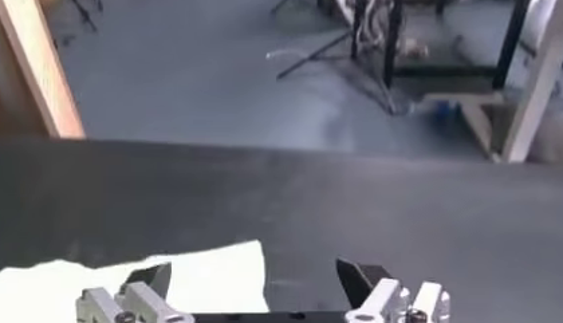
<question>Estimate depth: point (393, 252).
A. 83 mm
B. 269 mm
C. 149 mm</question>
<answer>B</answer>
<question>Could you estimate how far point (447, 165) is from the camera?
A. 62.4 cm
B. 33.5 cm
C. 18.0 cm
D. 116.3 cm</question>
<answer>B</answer>
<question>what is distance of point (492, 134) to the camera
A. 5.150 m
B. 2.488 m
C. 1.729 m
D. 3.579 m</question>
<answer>C</answer>
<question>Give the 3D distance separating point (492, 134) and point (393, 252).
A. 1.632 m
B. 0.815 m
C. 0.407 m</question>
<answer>A</answer>
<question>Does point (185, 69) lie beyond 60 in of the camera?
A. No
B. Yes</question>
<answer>B</answer>
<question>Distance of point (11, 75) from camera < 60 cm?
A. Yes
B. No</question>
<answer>B</answer>
